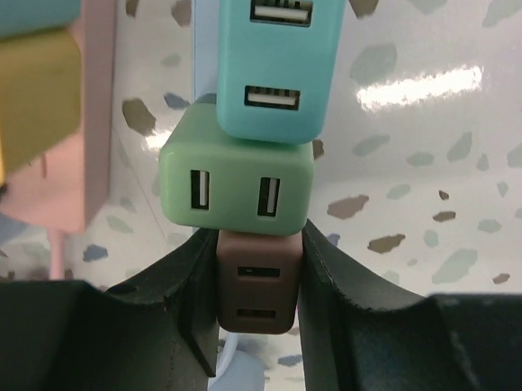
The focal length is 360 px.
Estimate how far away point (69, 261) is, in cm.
21.6
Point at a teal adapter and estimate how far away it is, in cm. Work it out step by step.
Pixel: (283, 6)
Edge pixels: (219, 48), (336, 52)
Size in the image = sqrt((336 - 219)^2 + (52 - 48)^2) = 117 px
Physical size ≈ 2.8 cm
Distance from the camera = focal length * physical size / size in the image = 360 * 2.8 / 117 = 8.6 cm
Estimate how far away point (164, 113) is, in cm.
16.2
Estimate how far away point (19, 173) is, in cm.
15.3
